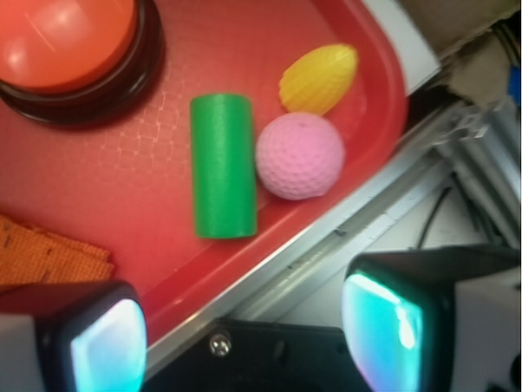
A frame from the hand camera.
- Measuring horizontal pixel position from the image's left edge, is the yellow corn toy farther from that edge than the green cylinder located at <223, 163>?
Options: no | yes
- yes
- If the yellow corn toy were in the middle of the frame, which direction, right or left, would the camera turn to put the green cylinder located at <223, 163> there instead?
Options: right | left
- left
